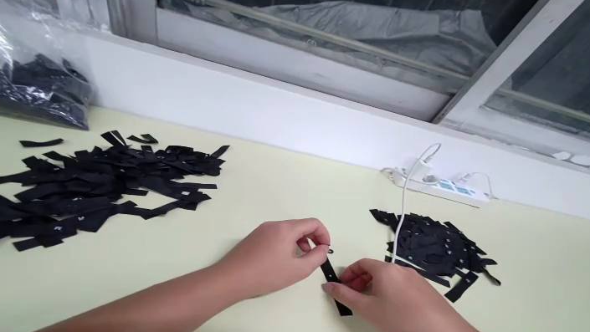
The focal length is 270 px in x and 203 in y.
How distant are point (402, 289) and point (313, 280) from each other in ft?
0.343

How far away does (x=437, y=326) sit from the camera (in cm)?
17.7

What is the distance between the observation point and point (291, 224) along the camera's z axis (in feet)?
0.824

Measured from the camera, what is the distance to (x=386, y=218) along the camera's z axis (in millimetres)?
441

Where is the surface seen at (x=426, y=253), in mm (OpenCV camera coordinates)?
(196, 171, 369)

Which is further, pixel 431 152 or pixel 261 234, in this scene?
pixel 431 152

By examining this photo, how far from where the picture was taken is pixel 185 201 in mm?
353

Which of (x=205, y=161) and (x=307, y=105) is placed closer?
(x=205, y=161)

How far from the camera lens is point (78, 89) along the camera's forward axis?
1.607ft

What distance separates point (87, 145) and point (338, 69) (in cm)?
51.3

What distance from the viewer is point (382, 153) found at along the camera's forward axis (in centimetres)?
62.4

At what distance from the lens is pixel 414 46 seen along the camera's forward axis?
0.760 meters

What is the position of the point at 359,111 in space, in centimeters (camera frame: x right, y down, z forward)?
(13.0, -14.1, 58.4)

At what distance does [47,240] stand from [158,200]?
0.120m

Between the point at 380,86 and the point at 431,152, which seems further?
the point at 380,86

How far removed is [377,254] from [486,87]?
0.520 m

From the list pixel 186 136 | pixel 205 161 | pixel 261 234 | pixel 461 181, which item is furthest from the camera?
pixel 461 181

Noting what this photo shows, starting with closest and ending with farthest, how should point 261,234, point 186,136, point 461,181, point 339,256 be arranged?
point 261,234 → point 339,256 → point 186,136 → point 461,181

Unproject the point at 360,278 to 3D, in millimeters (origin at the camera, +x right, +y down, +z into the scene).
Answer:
(76, 171, 281)

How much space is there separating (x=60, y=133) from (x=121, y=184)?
0.191 meters

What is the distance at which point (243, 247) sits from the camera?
0.794 feet

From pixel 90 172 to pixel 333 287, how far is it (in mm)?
341

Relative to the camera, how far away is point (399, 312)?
0.642 feet
